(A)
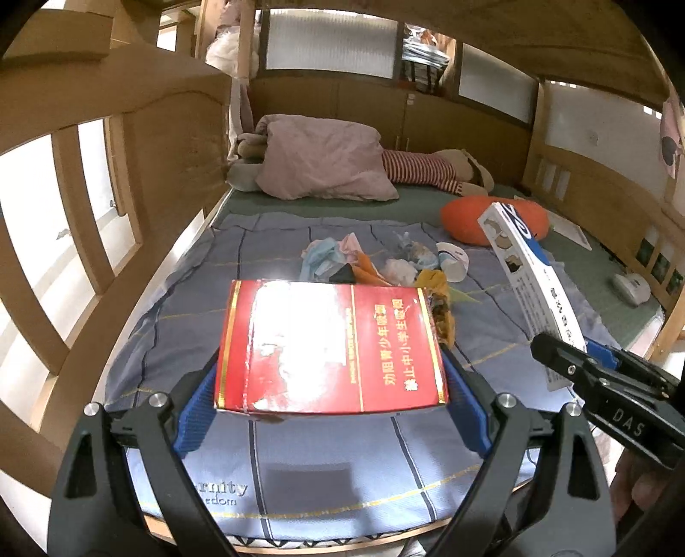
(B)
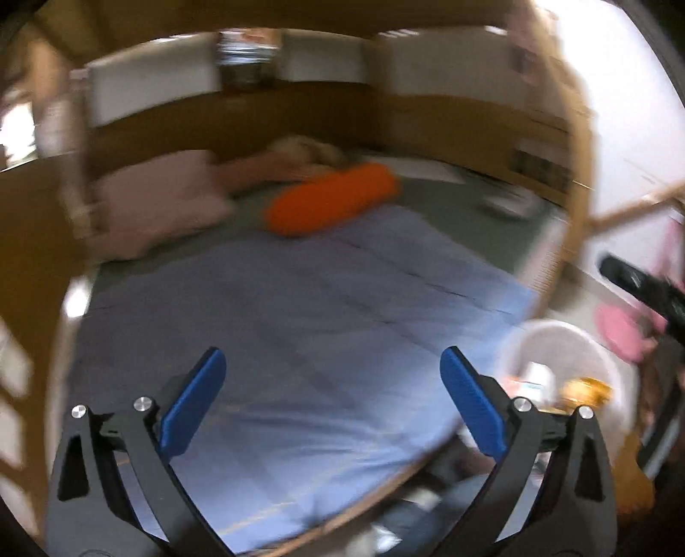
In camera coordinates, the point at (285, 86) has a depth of 127 centimeters.
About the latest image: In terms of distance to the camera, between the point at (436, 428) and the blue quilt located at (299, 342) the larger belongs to the blue quilt located at (299, 342).
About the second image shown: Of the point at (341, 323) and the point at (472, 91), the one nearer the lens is the point at (341, 323).
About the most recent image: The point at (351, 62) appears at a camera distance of 142 centimeters.
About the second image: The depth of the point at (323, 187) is 70 centimeters.
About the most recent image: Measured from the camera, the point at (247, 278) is 57 centimeters away.
